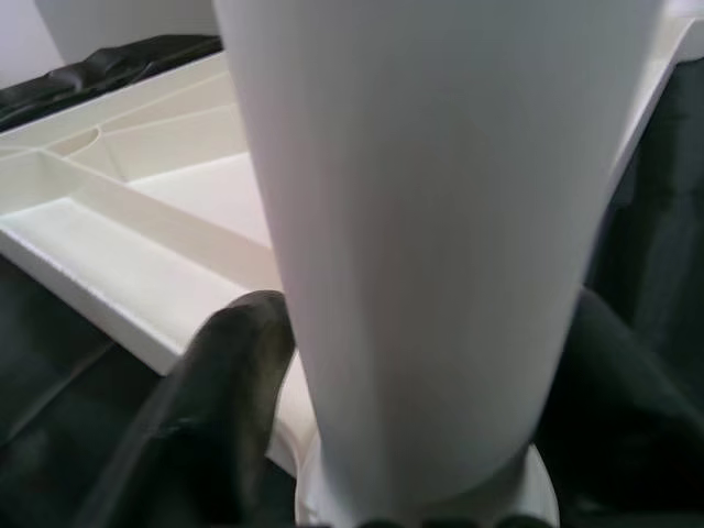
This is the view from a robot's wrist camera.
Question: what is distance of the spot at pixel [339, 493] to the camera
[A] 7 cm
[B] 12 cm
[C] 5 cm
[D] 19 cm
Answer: [A] 7 cm

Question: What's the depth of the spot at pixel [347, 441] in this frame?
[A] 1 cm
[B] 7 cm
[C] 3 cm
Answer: [B] 7 cm

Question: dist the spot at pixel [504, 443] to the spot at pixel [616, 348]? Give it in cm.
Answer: 2 cm

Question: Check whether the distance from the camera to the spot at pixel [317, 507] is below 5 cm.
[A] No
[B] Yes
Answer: [A] No

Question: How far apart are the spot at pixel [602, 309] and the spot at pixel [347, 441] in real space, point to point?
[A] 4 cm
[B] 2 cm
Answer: [A] 4 cm

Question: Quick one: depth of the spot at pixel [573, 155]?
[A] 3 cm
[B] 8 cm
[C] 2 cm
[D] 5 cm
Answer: [D] 5 cm

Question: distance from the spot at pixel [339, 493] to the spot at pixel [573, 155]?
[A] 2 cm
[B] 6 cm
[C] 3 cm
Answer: [B] 6 cm

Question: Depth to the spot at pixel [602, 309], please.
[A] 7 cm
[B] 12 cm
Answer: [A] 7 cm

